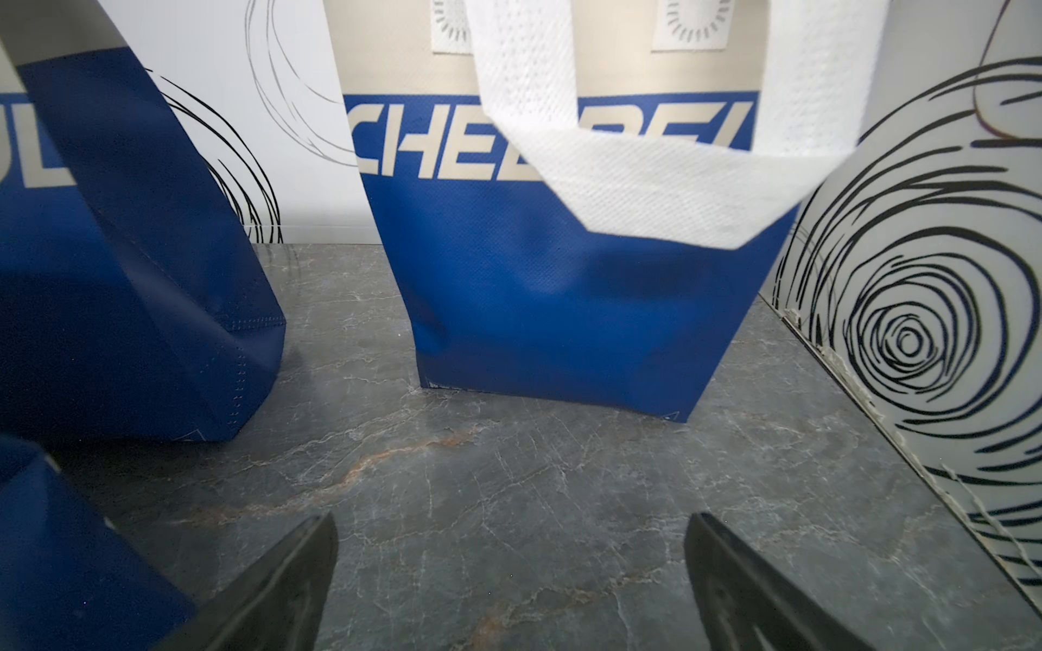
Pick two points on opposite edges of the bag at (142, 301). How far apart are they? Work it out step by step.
Actual size ≈ 18.6 cm
Edge pixels: (142, 68), (142, 436)
Size in pixels = 436 - 68 = 368 px
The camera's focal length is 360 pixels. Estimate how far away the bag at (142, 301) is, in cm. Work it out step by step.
Depth = focal length × actual size / size in pixels = 360 × 18.6 / 368 = 18.2 cm
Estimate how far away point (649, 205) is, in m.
0.098
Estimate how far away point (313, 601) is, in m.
0.086
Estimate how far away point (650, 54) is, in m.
0.136
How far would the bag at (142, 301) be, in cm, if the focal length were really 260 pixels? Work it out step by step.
Depth = focal length × actual size / size in pixels = 260 × 18.6 / 368 = 13.1 cm
